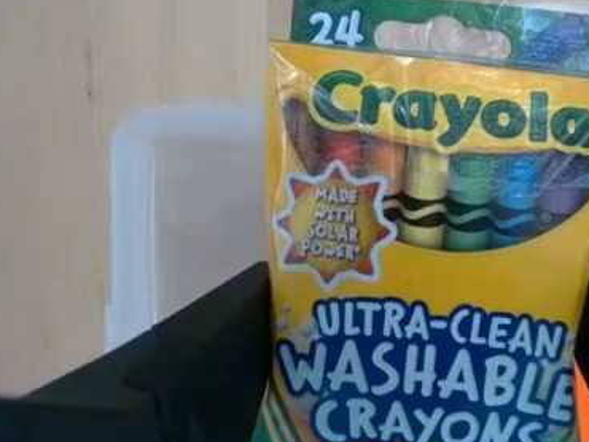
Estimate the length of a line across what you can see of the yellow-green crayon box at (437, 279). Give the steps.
Real span ≈ 5.5 cm
Opposite edges: (271, 263), (585, 294)
Span in the image = √((585 − 271)² + (294 − 263)²) = 316 px
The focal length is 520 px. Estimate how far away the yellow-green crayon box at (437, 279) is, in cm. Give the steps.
Distance = focal length × real span ÷ span in the image = 520 × 5.5 ÷ 316 = 9.1 cm
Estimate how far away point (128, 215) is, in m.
0.217
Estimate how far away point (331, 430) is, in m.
0.087
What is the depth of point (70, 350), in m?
0.210
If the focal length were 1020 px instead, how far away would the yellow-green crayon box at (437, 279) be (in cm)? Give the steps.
Distance = focal length × real span ÷ span in the image = 1020 × 5.5 ÷ 316 = 17.8 cm
